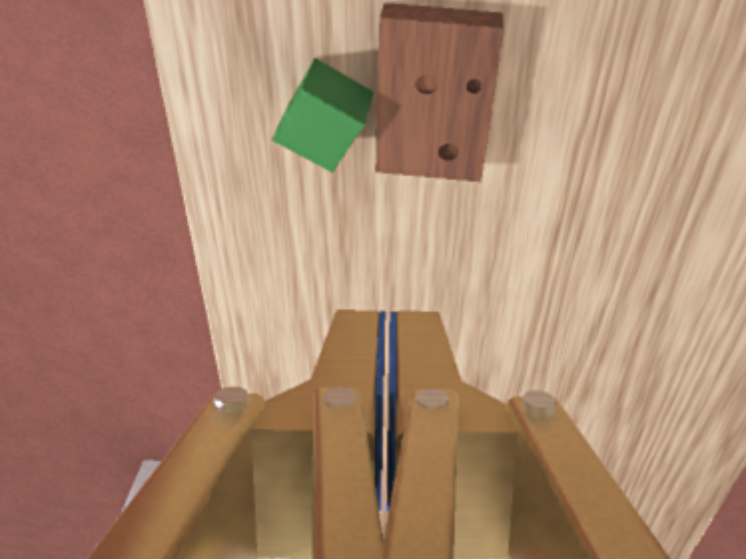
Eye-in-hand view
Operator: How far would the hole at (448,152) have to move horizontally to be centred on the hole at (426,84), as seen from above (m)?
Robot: 0.050 meters
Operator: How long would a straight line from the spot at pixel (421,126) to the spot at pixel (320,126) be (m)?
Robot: 0.065 meters
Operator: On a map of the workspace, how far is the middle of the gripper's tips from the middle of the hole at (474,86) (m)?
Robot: 0.092 meters
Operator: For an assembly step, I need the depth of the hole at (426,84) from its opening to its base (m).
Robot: 0.004 meters
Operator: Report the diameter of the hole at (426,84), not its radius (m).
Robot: 0.013 meters
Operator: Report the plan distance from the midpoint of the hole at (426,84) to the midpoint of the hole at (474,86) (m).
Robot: 0.029 meters
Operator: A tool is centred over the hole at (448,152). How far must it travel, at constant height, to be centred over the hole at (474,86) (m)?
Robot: 0.050 meters
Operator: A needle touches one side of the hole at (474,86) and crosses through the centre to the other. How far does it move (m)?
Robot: 0.010 meters
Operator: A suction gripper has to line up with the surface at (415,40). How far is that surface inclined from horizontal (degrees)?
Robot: 0 degrees
